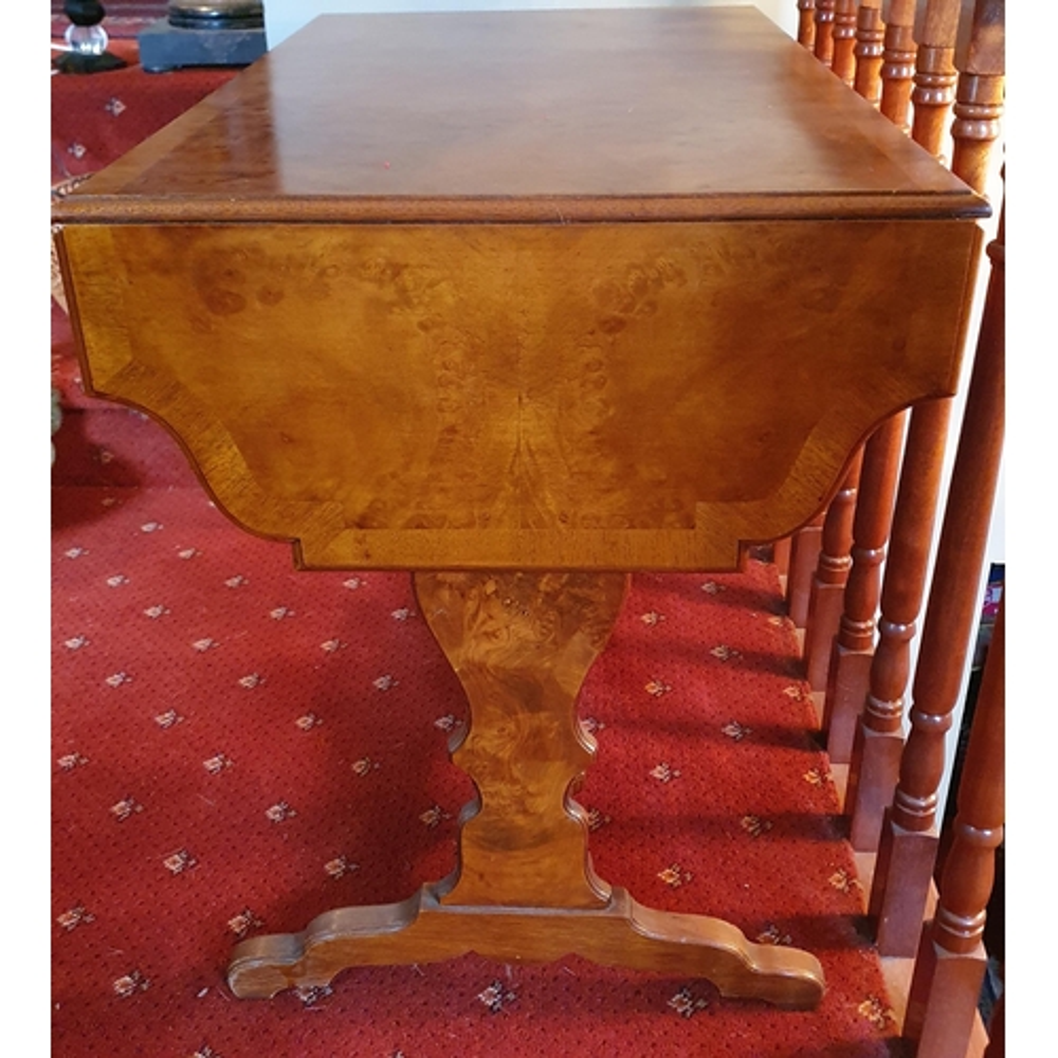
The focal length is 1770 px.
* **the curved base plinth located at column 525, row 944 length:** 0.49 meters.
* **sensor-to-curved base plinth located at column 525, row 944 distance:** 1.53 meters.
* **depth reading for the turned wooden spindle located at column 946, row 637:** 1.45 meters.
